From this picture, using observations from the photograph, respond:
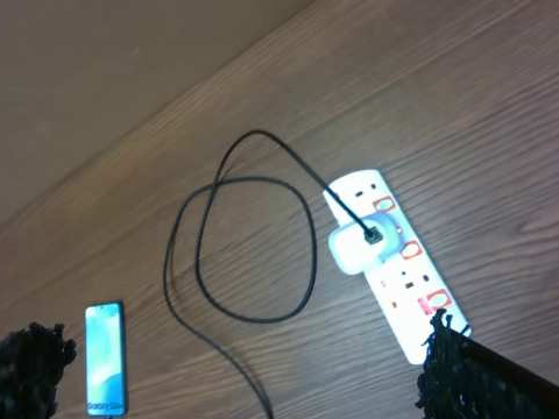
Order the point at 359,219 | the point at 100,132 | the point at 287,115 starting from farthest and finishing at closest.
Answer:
the point at 100,132, the point at 287,115, the point at 359,219

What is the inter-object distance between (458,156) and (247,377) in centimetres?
35.4

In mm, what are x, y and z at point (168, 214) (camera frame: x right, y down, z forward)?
(-167, 8, 554)

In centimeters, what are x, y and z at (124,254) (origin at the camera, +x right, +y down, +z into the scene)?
(-24.3, 7.0, 57.2)

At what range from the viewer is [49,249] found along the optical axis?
639mm

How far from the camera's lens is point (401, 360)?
40.7 centimetres

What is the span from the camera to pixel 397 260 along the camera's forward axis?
40.1 cm

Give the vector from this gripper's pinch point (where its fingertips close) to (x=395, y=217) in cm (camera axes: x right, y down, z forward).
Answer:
(13.1, -2.6, 32.0)

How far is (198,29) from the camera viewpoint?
49.3 cm

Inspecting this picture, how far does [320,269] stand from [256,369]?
5.76 inches

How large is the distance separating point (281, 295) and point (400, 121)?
9.83 inches

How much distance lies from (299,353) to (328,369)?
37 millimetres

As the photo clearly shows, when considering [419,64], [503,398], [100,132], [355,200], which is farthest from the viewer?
[100,132]

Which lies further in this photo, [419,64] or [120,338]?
[120,338]

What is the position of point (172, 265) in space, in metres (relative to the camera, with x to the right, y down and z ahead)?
(-0.154, 0.081, 0.534)

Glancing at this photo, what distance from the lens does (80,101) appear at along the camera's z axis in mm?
521

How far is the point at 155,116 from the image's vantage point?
0.598m

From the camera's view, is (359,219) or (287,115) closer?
(359,219)

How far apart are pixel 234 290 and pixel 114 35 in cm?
35.6

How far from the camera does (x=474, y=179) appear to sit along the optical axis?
413mm

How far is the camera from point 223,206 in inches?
20.50

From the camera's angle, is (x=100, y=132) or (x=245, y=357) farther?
(x=100, y=132)

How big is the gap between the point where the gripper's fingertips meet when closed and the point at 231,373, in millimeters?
419

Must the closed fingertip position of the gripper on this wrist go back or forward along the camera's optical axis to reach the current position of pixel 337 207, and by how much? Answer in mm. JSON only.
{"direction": "forward", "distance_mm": 340}

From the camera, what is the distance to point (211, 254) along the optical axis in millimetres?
514

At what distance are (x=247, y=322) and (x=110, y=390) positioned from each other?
24.1cm

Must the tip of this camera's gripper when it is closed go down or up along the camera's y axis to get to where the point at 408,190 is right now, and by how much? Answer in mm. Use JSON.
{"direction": "up", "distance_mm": 56}
